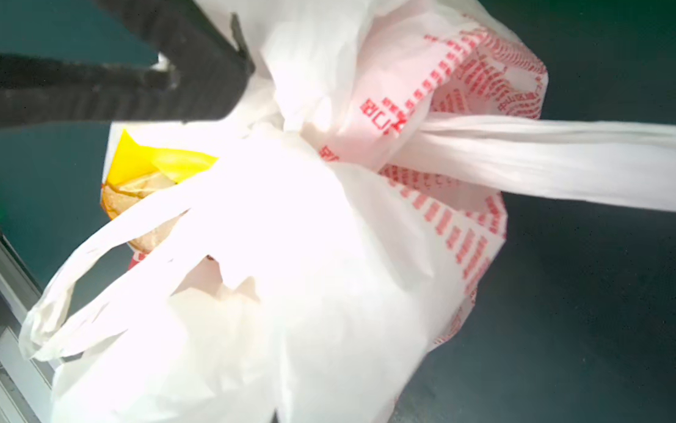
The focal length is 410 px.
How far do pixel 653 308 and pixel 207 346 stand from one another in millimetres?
212

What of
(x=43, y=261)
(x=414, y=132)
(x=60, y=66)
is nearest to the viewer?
(x=60, y=66)

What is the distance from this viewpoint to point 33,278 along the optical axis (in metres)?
0.287

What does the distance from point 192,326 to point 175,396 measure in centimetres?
1.6

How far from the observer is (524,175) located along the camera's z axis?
104 mm

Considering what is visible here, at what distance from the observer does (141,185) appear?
129mm

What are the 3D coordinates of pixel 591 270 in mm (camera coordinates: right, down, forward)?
(124, 26, 221)

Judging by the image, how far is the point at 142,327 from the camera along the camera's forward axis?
0.113 metres

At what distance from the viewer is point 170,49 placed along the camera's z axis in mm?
78

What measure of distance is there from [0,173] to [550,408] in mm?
404

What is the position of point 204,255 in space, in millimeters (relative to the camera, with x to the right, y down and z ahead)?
(-36, 11, 106)

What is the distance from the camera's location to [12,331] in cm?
27.9

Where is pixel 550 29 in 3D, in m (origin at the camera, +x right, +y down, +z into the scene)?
(0.115, -0.094, 0.236)

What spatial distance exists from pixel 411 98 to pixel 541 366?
17.6 centimetres

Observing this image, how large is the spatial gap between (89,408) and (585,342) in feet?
0.713

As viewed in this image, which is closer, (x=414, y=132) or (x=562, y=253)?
(x=414, y=132)

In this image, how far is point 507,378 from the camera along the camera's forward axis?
0.223m

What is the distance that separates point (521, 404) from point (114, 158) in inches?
8.48

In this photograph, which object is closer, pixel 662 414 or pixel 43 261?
pixel 662 414

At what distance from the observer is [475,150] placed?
0.339 feet

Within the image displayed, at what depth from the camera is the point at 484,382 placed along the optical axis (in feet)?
0.738

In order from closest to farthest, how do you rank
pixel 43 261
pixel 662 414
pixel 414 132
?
pixel 414 132 → pixel 662 414 → pixel 43 261

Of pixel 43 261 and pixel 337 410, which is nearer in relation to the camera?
pixel 337 410
